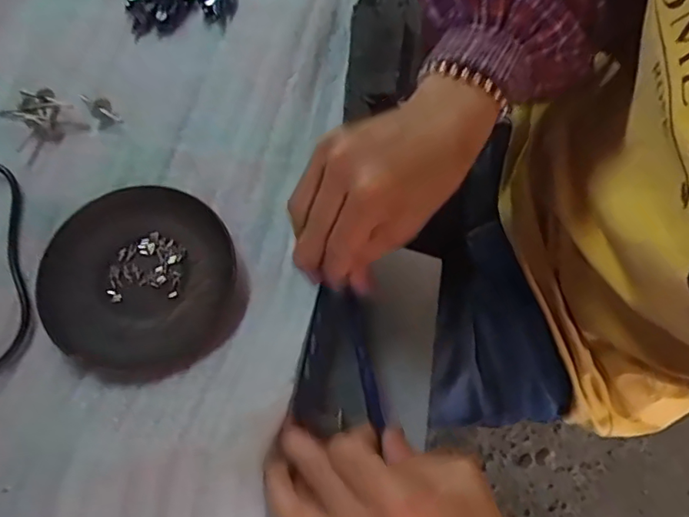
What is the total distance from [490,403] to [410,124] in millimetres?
242

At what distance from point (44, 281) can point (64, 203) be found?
2.10 inches

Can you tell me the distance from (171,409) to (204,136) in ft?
0.613

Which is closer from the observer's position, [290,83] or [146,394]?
[146,394]

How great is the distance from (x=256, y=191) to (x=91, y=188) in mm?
108

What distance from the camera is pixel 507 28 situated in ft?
1.005

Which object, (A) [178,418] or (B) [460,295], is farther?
(B) [460,295]

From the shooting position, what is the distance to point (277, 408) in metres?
0.305

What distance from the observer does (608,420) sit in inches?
18.49

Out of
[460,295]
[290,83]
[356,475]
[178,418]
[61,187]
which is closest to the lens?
[356,475]

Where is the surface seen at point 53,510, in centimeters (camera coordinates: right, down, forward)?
(-15.4, 13.3, 29.4)

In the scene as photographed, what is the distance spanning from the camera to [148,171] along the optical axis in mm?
375

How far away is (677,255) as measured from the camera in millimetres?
265

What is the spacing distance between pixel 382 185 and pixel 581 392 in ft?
0.926

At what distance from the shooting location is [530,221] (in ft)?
1.497

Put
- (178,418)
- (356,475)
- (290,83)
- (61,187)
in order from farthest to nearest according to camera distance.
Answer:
(290,83) > (61,187) > (178,418) > (356,475)

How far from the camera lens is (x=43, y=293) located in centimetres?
33.7

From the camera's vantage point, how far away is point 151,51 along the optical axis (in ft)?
1.315

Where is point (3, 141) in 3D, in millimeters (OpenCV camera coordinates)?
(-227, -78, 370)

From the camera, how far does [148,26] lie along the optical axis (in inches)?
15.81

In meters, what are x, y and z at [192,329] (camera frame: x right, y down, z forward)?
(-0.093, 0.043, 0.339)

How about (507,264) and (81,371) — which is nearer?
(81,371)

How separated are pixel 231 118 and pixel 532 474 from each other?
0.795 m
